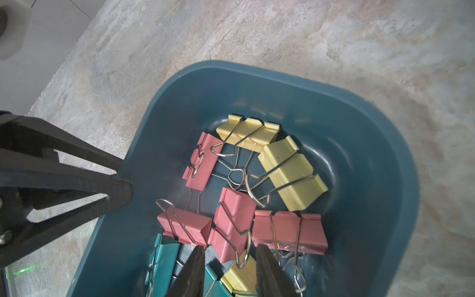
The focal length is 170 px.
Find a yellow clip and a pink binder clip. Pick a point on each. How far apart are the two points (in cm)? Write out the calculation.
Yellow clip: at (264, 136), depth ≈ 13.6 cm
Pink binder clip: at (235, 211), depth ≈ 13.3 cm
Gap in the image plane ≈ 6.1 cm
Depth gap = 13.6 − 13.3 = 0.3 cm
Total distance = √(gap in the image plane² + depth gap²) = √(6.1² + 0.3²) = 6.1 cm
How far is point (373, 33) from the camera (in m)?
0.141
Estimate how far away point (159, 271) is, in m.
0.158
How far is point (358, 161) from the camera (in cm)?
10.0
